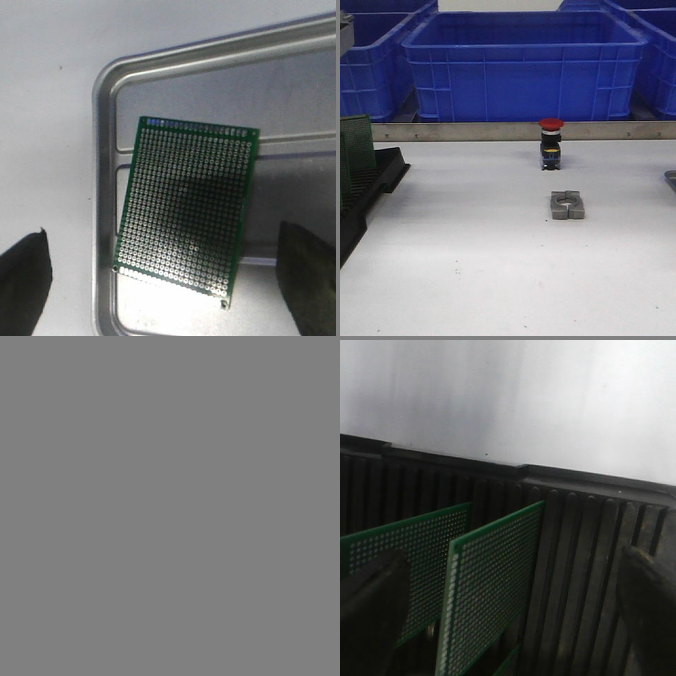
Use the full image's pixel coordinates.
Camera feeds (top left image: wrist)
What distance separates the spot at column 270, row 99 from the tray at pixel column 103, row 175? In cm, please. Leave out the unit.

9.1

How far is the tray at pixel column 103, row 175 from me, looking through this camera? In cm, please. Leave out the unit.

18.1

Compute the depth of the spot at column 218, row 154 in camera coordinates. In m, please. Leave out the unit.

0.160

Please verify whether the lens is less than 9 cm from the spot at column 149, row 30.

No

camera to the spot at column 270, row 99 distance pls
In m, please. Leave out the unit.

0.155

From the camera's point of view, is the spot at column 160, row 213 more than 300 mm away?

No

